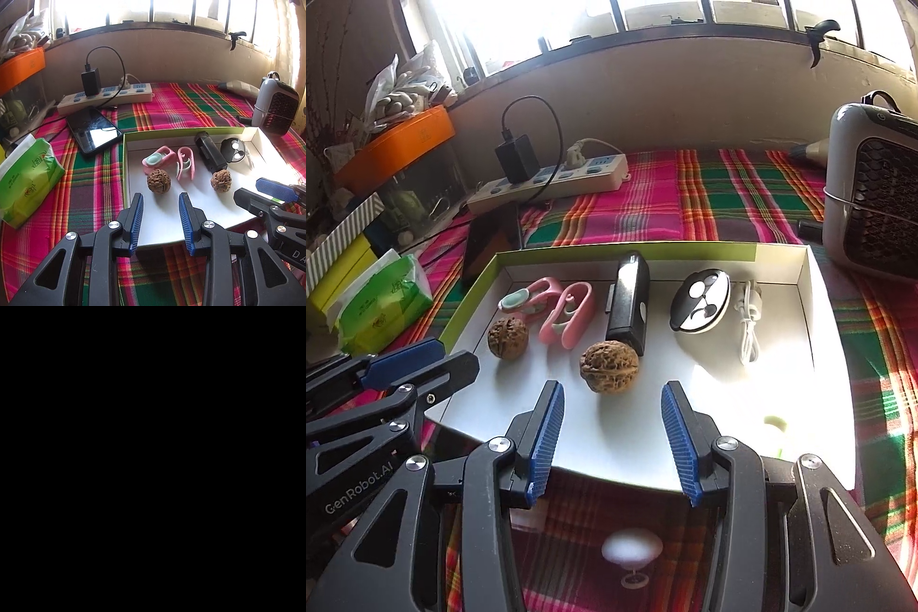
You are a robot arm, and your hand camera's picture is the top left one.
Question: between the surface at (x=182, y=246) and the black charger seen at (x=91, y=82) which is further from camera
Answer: black charger seen at (x=91, y=82)

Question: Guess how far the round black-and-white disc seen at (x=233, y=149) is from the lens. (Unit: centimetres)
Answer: 20.1

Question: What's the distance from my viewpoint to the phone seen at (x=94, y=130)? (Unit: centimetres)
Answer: 25.0

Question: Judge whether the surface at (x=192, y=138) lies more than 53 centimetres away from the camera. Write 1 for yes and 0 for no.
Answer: 0

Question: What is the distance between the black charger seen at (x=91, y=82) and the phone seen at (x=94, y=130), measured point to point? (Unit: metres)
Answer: 0.152

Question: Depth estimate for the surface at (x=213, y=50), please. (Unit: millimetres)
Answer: 400

